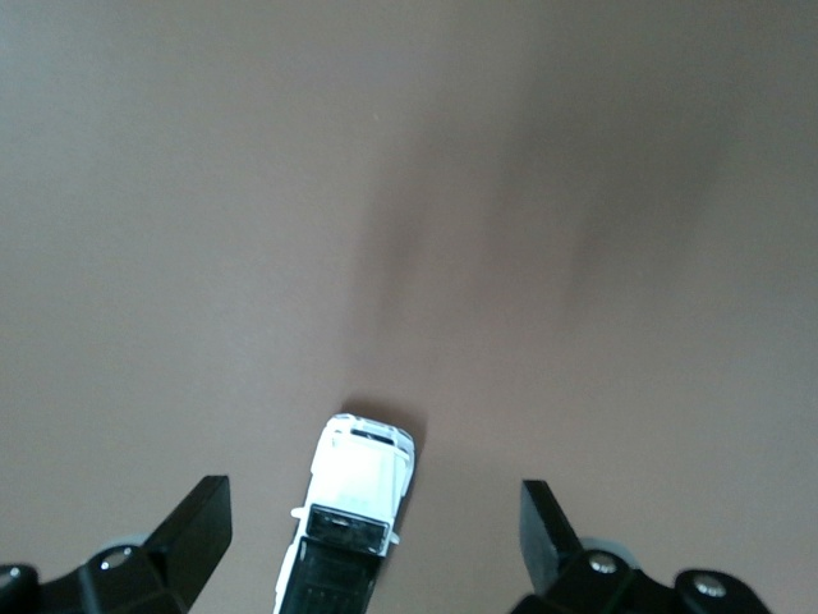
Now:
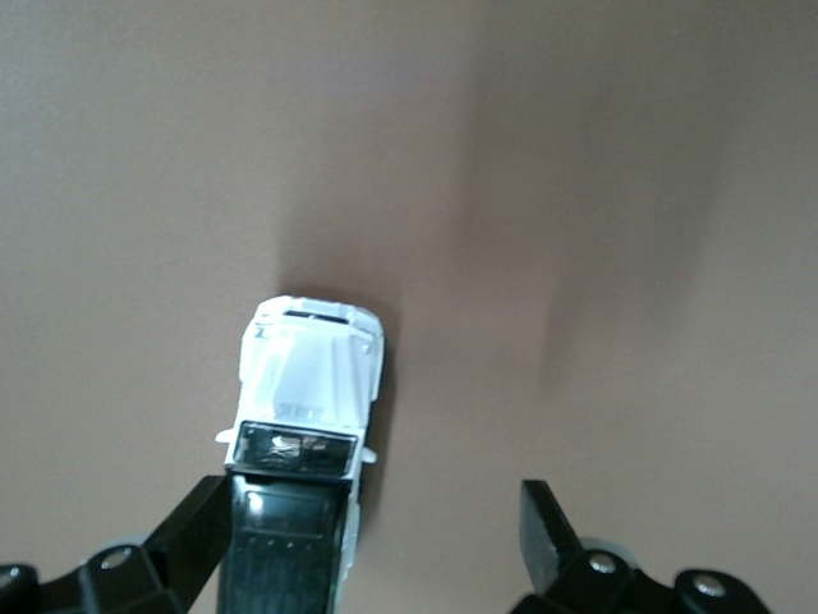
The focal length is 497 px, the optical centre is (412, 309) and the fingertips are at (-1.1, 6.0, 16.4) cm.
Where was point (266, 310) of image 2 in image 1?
[338, 426]
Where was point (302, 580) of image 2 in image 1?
out of view
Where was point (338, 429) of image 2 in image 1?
[376, 516]
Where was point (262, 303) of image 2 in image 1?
[333, 418]
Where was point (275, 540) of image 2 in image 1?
[325, 592]
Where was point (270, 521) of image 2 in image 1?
[323, 578]
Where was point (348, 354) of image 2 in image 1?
[391, 467]
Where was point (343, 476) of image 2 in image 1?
[378, 552]
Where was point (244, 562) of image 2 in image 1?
[302, 604]
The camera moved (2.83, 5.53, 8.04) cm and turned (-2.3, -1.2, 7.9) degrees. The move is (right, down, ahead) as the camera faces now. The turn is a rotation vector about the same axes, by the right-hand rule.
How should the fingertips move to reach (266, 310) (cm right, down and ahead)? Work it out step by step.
Same point in image 1: (338, 426)
Lens distortion: small
Corrected for the turn = (338, 426) rotated by (2.3, 1.2, -7.9) degrees = (364, 413)
Parallax in y = 413 - 310 = 103 px
Pixels from centre = 413 - 309 = 104 px
Depth = (focal length * move down - pixels from centre * move ahead) / parallax = (497 * 5.53 - 104 * 8.04) / 103 = (2748.41 - 836.16) / 103 = 1912.25 / 103 = 18.6 cm
Right of the camera = (x - centre x) * depth / focal length = (266 - 412) * 18.6 / 497 = -5.5 cm
Down from the camera = (y - centre y) * depth / focal length = (310 - 309) * 18.6 / 497 = 0.0 cm
Offset = (right, down, depth) - fingertips = (-5.5, 0.0, 18.6) - (-1.1, 6.0, 16.4) = (-4.4, -6.0, 2.2) cm
Between the fingers? no
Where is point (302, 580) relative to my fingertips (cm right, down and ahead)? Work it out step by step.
Same point in image 1: out of view, so can't triangulate
Depth: about 17.1 cm
Right of the camera = (x - centre x) * depth / focal length = (302 - 412) * 17.1 / 497 = -3.8 cm
Down from the camera = (y - centre y) * depth / focal length = (580 - 309) * 17.1 / 497 = 9.3 cm
Offset = (right, down, depth) - fingertips = (-3.8, 9.3, 17.1) - (-1.1, 6.0, 16.4) = (-2.7, 3.3, 0.7) cm
Between the fingers? no
